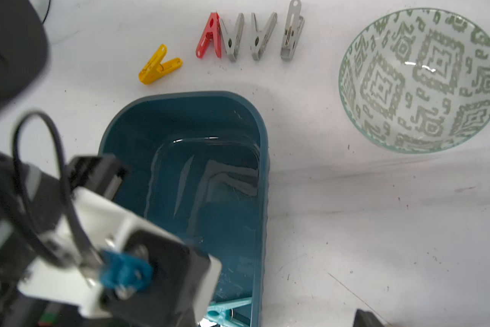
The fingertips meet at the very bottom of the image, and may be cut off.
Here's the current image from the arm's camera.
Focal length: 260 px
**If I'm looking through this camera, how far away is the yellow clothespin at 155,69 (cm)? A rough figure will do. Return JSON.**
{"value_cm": 32}

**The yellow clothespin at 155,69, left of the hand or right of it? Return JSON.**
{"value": "left"}

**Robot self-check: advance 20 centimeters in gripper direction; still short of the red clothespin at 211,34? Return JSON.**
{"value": true}

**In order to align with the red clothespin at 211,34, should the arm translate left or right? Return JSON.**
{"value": "left"}

